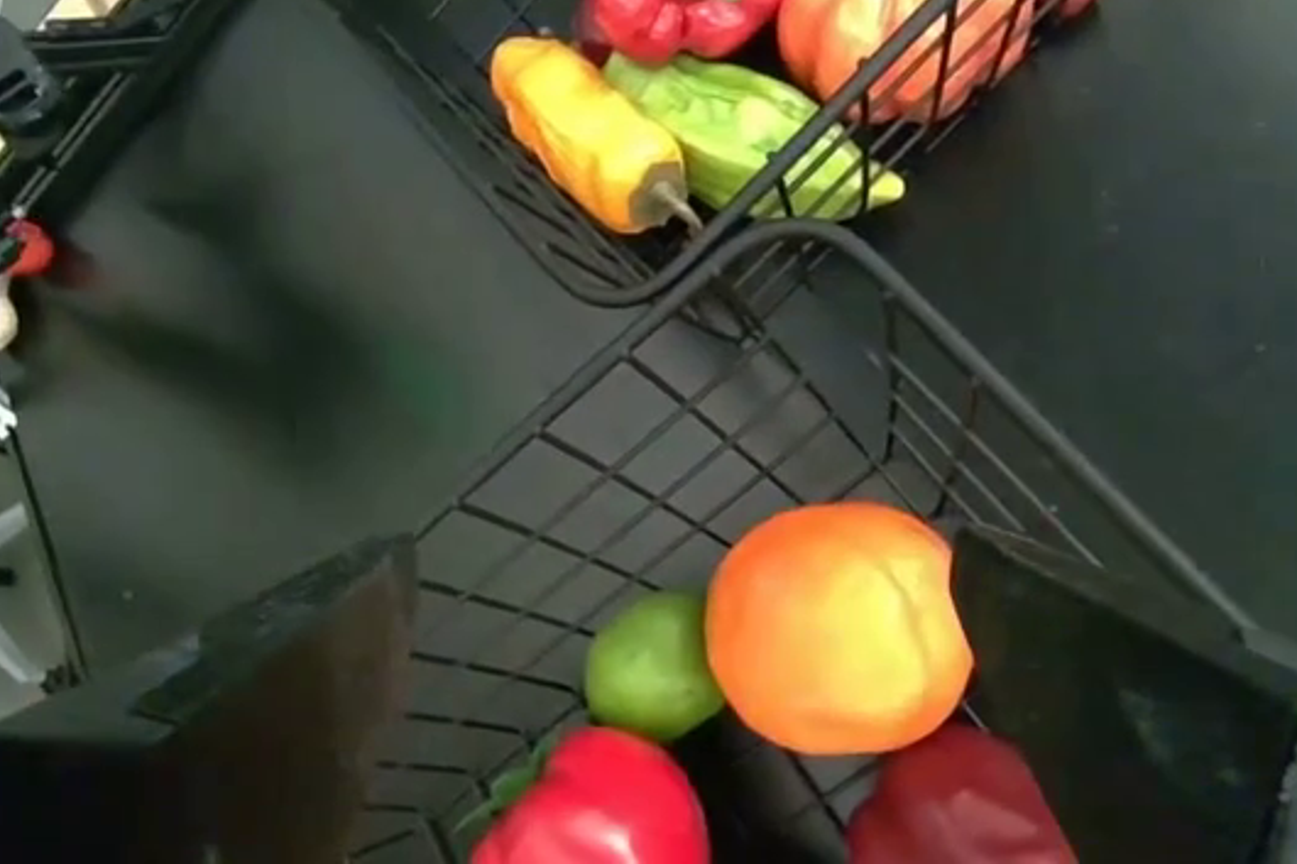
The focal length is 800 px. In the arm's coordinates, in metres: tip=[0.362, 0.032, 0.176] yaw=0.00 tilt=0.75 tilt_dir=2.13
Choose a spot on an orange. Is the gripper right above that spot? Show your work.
Orange: at (840, 657)
Spot straight below the gripper: (859, 596)
Error right in the picture ≈ -0.006 m
Error up in the picture ≈ -0.015 m
Picture right, in the arm's axes = (cos(yaw), sin(yaw)) = (cos(0.00), sin(0.00)) = (1.000, 0.000)
Picture up, in the arm's axes = (-sin(yaw), cos(yaw)) = (0.000, 1.000)
Move = error right * picture right + error up * picture up = -0.006 * (1.000, 0.000) + (-0.015) * (0.000, 1.000) = (-0.006, -0.015) m
Target = tip + move = (0.362, 0.032) + (-0.006, -0.015) = (0.356, 0.017) m
Distance to move = sqrt((-0.006)^2 + (-0.015)^2) = 0.016 m
Lined up (within 0.02 m)? 0.016 < 0.02, so yes
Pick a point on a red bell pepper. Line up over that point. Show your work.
Red bell pepper: at (955, 811)
Spot straight below the gripper: (859, 596)
Error right in the picture ≈ 0.018 m
Error up in the picture ≈ -0.052 m
Picture right, in the arm's axes = (cos(yaw), sin(yaw)) = (cos(0.00), sin(0.00)) = (1.000, 0.000)
Picture up, in the arm's axes = (-sin(yaw), cos(yaw)) = (0.000, 1.000)
Move = error right * picture right + error up * picture up = 0.018 * (1.000, 0.000) + (-0.052) * (0.000, 1.000) = (0.018, -0.052) m
Target = tip + move = (0.362, 0.032) + (0.018, -0.052) = (0.380, -0.020) m
Distance to move = sqrt(0.018^2 + (-0.052)^2) = 0.055 m
Lined up already (within 0.02 m)? 0.055 >= 0.02, so no
